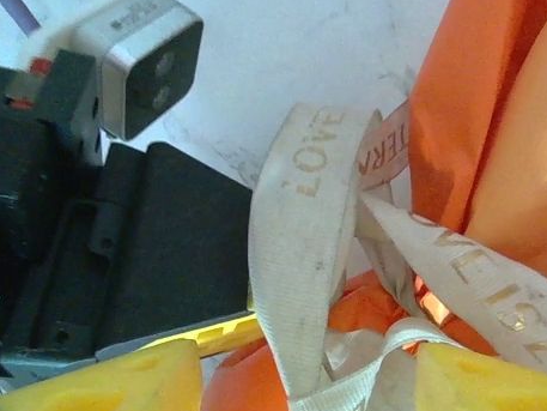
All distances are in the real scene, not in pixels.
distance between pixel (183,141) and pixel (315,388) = 18 cm
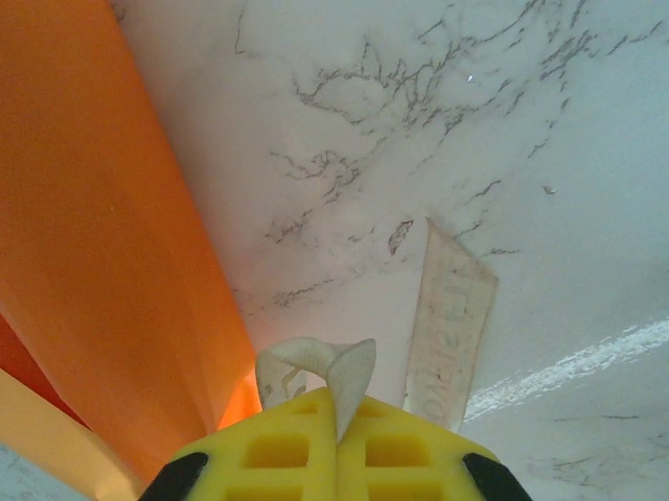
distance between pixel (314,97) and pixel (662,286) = 12 cm
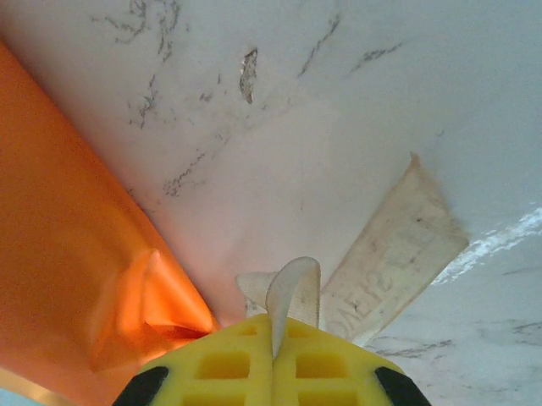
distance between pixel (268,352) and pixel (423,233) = 5 cm
